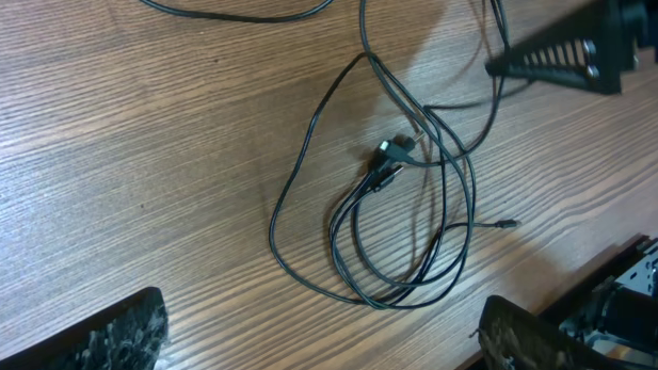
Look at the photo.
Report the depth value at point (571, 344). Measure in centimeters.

About 6.6 centimeters.

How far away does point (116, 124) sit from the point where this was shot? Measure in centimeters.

About 22.6 centimeters.

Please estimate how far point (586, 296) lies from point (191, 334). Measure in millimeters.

About 465 millimeters.

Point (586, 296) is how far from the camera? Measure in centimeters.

About 43.4 centimeters.

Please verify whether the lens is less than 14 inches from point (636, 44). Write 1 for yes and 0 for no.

1

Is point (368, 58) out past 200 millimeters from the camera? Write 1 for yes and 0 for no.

1

